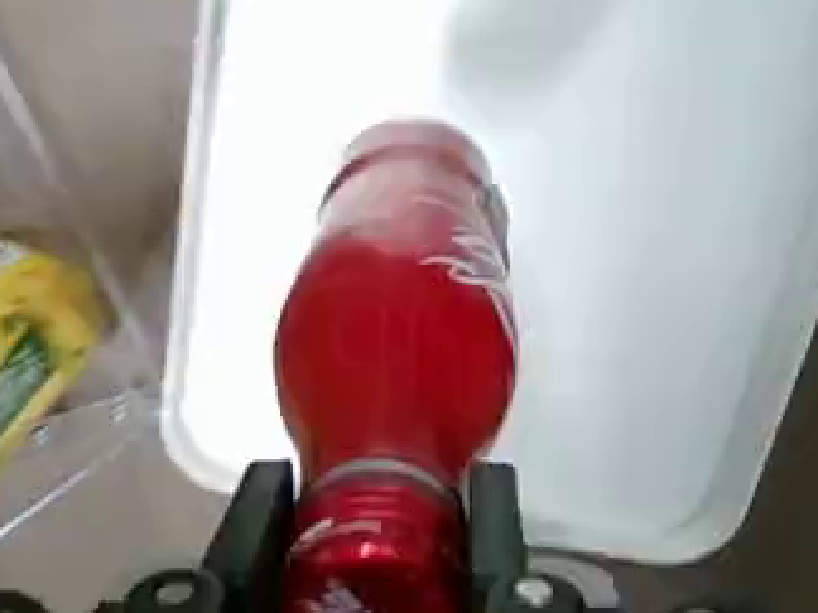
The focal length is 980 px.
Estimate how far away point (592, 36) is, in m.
0.382
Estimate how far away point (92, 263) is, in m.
0.426
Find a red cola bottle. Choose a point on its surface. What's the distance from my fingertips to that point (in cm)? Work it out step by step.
Where the fingertips would meet: pixel (384, 515), depth ≈ 15.6 cm
Red cola bottle: pixel (395, 341), depth ≈ 17.7 cm
Forward = object depth - fingertip depth = 17.7 - 15.6 = 2.1 cm
Right of the fingertips ≈ 0.1 cm
Down from the fingertips ≈ -2.5 cm
Distance = √(forward² + right² + down²) = √(2.1² + 0.1² + (-2.5)²) = 3.3 cm
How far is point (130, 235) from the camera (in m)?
0.421
